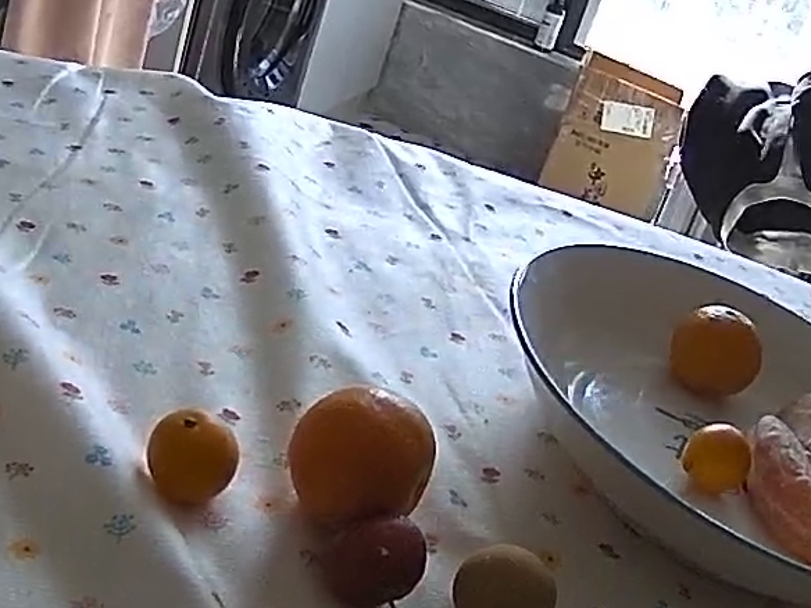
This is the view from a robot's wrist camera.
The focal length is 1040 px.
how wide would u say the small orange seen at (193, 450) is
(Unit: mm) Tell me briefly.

The small orange seen at (193, 450) is approximately 25 millimetres in width.

